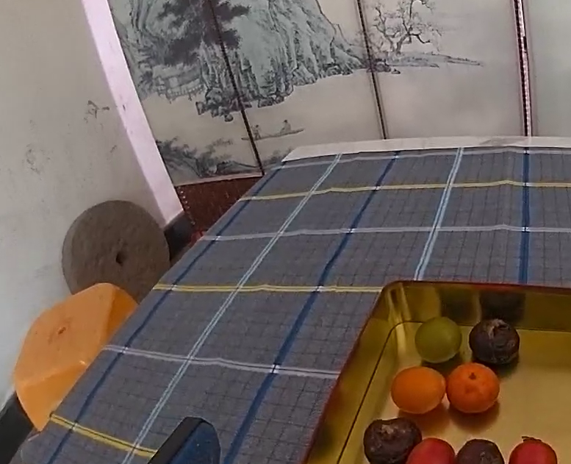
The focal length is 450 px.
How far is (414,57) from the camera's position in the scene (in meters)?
1.119

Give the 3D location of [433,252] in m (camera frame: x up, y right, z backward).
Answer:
(-0.021, 0.156, -0.461)

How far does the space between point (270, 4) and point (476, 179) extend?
101.5cm

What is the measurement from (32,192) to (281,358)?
146.6 centimetres

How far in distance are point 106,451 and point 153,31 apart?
1.532 m

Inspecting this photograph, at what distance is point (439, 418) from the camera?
0.291m

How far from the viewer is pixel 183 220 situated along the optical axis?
2.042m

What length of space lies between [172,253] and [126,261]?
1.019ft

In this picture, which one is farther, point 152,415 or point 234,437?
point 152,415

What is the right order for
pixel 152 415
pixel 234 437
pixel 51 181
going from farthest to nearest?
pixel 51 181, pixel 152 415, pixel 234 437

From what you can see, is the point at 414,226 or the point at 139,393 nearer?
the point at 139,393

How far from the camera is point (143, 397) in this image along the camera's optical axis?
0.419 metres

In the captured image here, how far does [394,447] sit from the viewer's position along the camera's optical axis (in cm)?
26.1

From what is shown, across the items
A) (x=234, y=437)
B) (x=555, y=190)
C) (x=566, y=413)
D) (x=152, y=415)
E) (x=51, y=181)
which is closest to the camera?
(x=566, y=413)

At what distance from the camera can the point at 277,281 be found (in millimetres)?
507

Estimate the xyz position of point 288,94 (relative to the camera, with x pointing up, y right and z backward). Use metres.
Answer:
(0.450, -0.007, -1.447)

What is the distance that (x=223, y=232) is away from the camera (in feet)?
2.171

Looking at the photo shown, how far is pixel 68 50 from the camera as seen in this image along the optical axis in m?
1.549

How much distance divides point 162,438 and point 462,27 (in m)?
1.033

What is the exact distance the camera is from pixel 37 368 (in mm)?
837

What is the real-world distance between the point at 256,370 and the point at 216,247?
258 millimetres

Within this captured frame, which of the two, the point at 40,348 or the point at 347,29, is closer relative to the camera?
the point at 40,348

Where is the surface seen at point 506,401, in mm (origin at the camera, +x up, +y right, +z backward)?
(-122, 155, -279)
